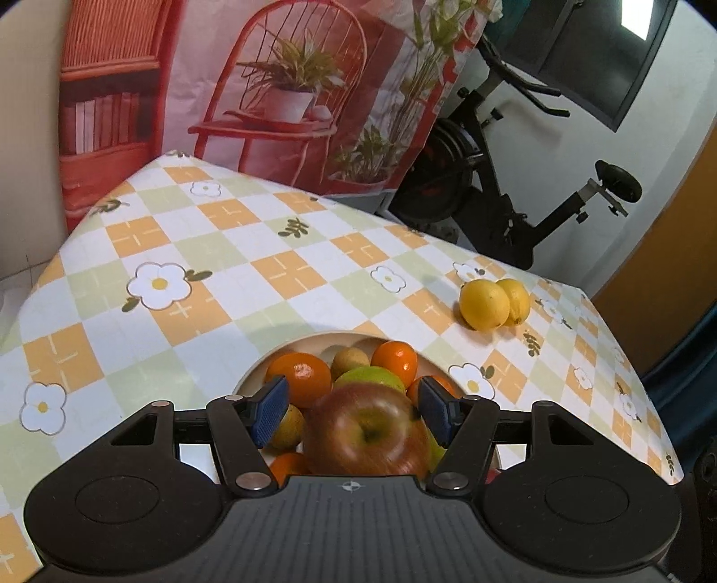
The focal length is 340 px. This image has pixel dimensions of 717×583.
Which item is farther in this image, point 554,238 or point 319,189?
point 554,238

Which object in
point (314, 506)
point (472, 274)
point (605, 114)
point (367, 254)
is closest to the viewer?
point (314, 506)

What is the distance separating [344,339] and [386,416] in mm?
123

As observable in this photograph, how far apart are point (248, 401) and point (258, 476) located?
47 millimetres

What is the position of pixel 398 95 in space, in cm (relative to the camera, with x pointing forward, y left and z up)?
(95.1, -15.4, 68.2)

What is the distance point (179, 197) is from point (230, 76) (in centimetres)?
40.5

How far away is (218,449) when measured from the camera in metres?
0.073

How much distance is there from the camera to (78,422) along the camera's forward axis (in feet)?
0.480

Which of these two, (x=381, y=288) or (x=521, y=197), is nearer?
(x=381, y=288)

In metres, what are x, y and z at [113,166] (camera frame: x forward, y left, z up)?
(0.483, 0.457, 0.260)

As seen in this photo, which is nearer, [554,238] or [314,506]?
[314,506]

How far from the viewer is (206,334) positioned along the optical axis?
0.770 feet

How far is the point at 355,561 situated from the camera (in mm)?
40

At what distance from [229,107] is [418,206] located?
3.406 ft

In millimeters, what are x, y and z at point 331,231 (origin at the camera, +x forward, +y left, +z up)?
(403, 25, 86)

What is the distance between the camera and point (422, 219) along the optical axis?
58.40 inches

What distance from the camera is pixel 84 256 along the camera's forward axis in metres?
0.229

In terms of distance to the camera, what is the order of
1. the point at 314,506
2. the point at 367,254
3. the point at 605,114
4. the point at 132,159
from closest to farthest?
the point at 314,506 → the point at 367,254 → the point at 132,159 → the point at 605,114

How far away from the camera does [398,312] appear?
1.110ft

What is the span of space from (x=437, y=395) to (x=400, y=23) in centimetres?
100.9

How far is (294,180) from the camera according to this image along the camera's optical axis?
0.924 meters

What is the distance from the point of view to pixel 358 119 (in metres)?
0.919

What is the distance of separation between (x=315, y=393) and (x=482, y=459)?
0.481 feet
